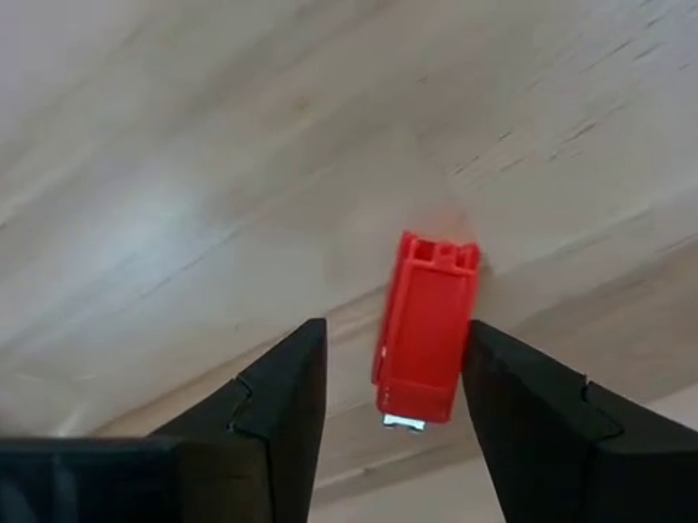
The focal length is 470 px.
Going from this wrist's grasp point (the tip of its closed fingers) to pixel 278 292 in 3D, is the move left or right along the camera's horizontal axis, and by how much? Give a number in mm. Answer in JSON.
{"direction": "left", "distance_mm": 29}

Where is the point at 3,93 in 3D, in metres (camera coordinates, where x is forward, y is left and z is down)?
(0.105, 0.077, -0.038)

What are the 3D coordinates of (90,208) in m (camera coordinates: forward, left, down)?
(0.116, 0.064, -0.013)

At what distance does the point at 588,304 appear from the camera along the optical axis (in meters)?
0.118

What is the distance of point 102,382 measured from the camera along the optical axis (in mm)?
143

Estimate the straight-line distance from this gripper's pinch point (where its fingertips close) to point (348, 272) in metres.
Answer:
0.022

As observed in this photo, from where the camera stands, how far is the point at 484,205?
4.25 inches

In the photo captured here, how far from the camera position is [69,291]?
0.129 meters

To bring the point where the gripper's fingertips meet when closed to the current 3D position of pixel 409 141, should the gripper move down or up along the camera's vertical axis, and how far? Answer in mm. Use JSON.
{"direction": "up", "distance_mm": 46}

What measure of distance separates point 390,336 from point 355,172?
0.038 m

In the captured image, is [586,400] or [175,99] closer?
[586,400]

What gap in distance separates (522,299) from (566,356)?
0.073 feet

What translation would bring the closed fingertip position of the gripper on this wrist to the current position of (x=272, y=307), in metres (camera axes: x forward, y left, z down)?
(0.016, 0.031, -0.008)

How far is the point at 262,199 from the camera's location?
11.2 centimetres

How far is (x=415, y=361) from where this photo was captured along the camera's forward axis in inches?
4.03

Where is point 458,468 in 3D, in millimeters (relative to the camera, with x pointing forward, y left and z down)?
(149, -35, 66)

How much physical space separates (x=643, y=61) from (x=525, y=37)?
0.078 ft

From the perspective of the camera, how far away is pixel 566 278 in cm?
11.5

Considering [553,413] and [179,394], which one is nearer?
[553,413]

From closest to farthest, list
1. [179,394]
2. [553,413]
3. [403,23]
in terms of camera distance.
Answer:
[553,413], [403,23], [179,394]

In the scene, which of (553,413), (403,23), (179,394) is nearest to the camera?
(553,413)

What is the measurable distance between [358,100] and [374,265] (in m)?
0.039

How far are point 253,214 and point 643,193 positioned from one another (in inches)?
3.50

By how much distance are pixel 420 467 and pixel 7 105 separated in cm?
14.9

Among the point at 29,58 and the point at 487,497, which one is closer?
the point at 29,58

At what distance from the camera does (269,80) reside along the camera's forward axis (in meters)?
0.099

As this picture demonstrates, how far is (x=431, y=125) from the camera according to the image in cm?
10.1
